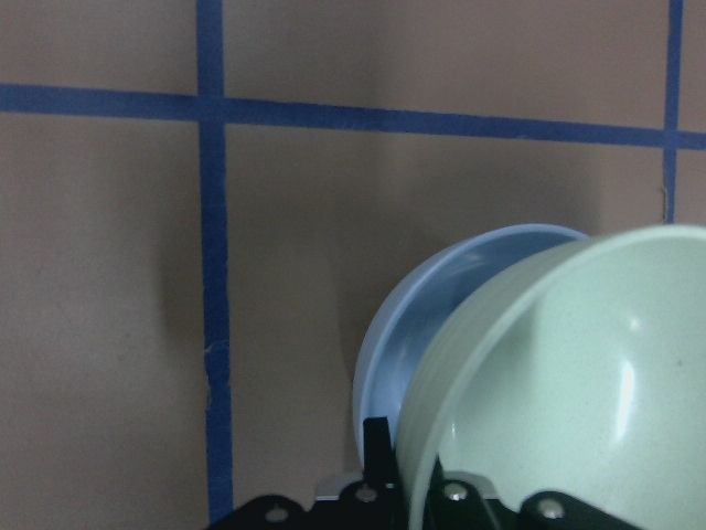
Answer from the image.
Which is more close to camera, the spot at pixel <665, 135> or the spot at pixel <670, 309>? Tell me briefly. The nearer one is the spot at pixel <670, 309>.
